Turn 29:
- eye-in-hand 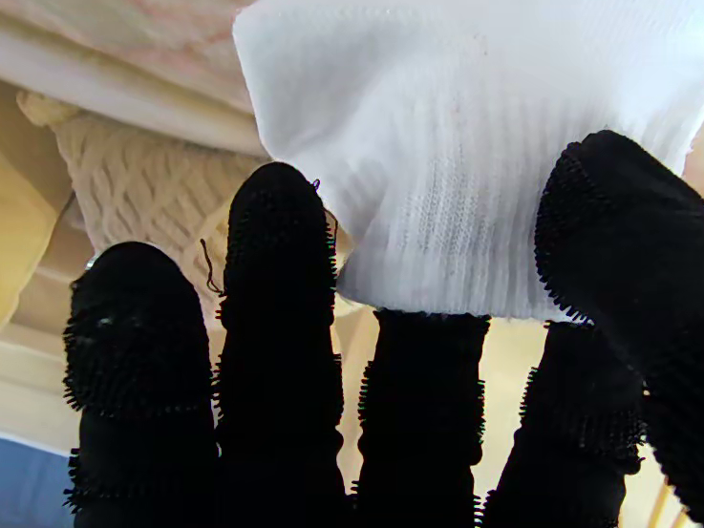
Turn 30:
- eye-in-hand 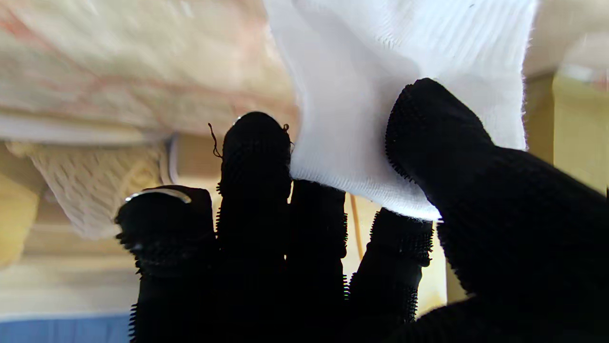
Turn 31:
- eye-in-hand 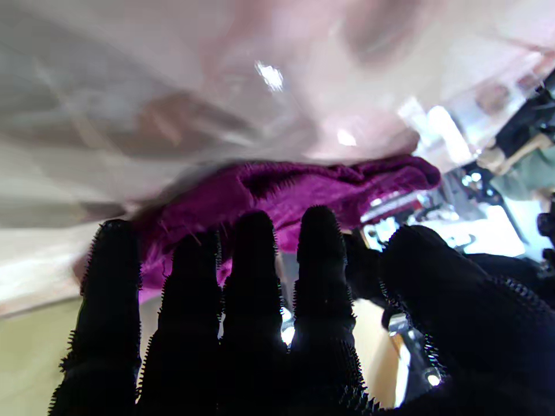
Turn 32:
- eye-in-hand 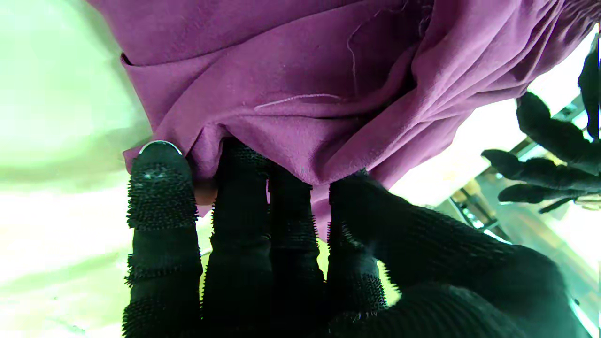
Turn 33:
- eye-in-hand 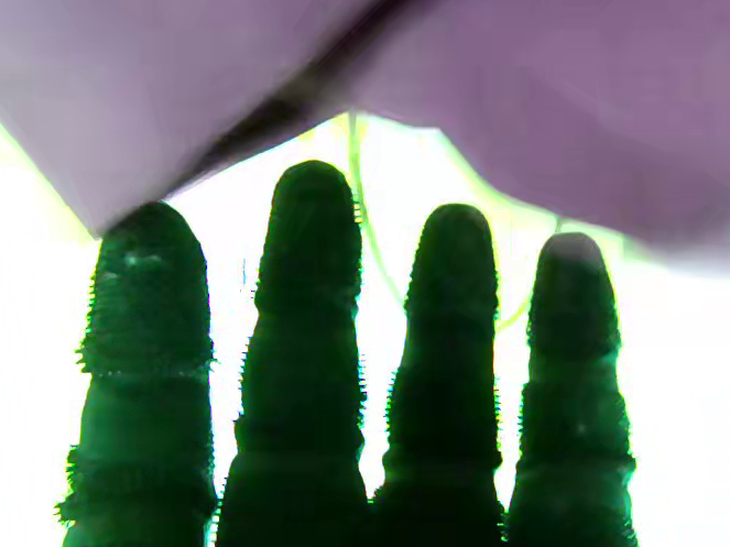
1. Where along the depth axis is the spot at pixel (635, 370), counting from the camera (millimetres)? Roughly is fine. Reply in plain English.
The spot at pixel (635, 370) is at a depth of 592 mm.
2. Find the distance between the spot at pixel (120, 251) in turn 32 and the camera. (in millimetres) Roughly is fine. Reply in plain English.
The picture puts the spot at pixel (120, 251) in turn 32 at a depth of 147 mm.
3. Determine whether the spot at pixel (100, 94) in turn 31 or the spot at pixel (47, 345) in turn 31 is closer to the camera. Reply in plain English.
Looking at the spot at pixel (100, 94) in turn 31 and the spot at pixel (47, 345) in turn 31, what sits nearer the lens is the spot at pixel (100, 94) in turn 31.
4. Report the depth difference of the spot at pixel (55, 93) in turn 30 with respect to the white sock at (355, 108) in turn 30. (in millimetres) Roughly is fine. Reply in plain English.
From the camera, the spot at pixel (55, 93) in turn 30 is more distant than the white sock at (355, 108) in turn 30 by 225 mm.
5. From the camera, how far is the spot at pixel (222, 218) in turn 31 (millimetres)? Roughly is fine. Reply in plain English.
Looking through the camera, the spot at pixel (222, 218) in turn 31 is about 121 mm away.
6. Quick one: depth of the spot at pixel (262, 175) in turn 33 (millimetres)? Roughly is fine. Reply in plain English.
The z-distance from the camera to the spot at pixel (262, 175) in turn 33 is 386 mm.
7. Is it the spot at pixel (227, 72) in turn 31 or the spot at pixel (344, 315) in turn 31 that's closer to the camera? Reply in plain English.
Of the spot at pixel (227, 72) in turn 31 and the spot at pixel (344, 315) in turn 31, the camera is closer to the spot at pixel (227, 72) in turn 31.
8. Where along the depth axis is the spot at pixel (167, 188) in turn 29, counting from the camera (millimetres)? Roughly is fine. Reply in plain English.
The spot at pixel (167, 188) in turn 29 has a depth from the camera of 463 mm.
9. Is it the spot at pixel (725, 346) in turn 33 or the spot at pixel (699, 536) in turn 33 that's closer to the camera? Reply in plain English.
Between the spot at pixel (699, 536) in turn 33 and the spot at pixel (725, 346) in turn 33, the nearer to the camera turns out to be the spot at pixel (725, 346) in turn 33.
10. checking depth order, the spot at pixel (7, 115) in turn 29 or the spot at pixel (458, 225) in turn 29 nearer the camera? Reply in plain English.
Comparing how far the spot at pixel (7, 115) in turn 29 and the spot at pixel (458, 225) in turn 29 are from the camera, the nearer is the spot at pixel (458, 225) in turn 29.
